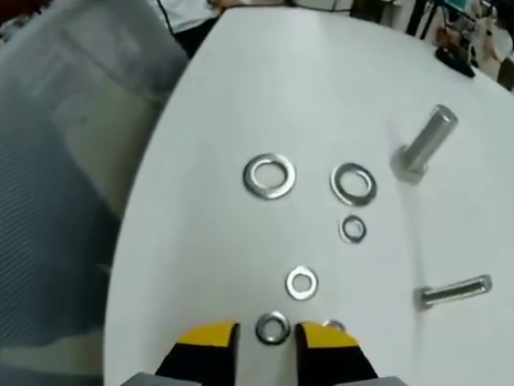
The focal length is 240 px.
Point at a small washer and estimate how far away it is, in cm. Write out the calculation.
Location: (274, 328)
Edge pixels: (256, 333), (290, 324)
Span in the image = √((290 − 256)² + (333 − 324)²) = 35 px
True span ≈ 1.9 cm
Depth = focal length × true span / span in the image = 240 × 1.9 / 35 = 13.0 cm
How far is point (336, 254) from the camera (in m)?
0.137
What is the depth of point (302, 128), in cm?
17.6
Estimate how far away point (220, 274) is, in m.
0.134
